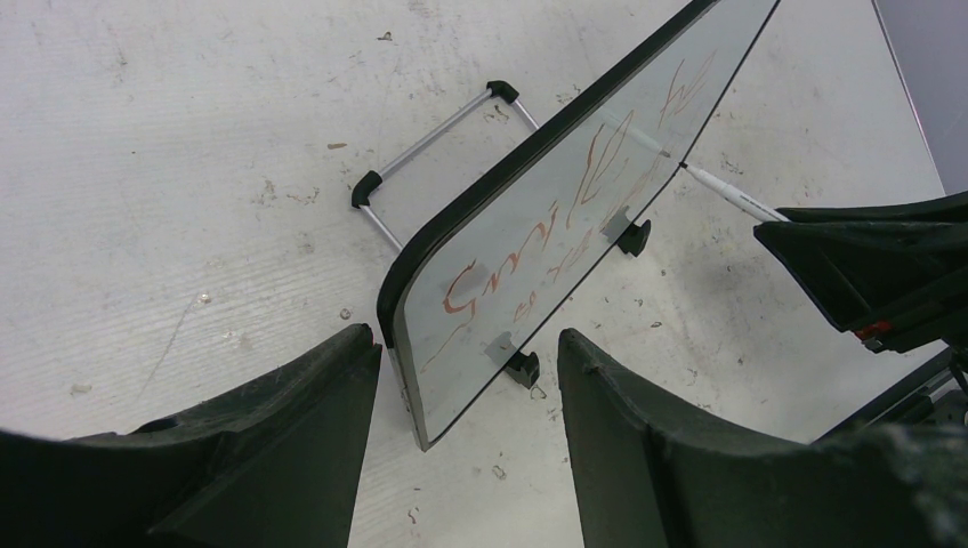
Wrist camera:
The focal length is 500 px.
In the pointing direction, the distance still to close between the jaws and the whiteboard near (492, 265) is 24 mm.
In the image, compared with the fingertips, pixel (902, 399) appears lower.
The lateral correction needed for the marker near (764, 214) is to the right.
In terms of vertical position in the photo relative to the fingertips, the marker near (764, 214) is further up.
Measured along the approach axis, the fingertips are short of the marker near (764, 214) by 159 mm.
